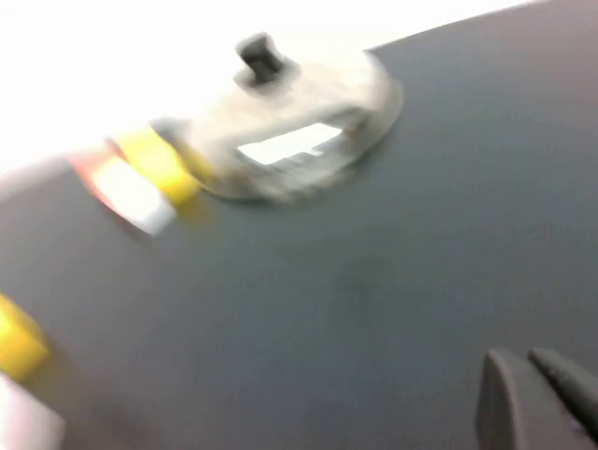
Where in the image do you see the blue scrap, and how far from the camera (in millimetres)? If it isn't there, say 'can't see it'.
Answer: can't see it
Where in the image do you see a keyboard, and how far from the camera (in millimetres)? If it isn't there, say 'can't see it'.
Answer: can't see it
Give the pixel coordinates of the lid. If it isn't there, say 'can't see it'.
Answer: column 299, row 123
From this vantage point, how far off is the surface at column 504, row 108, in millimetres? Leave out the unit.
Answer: 438
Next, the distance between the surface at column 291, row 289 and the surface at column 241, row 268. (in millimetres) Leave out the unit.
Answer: 48
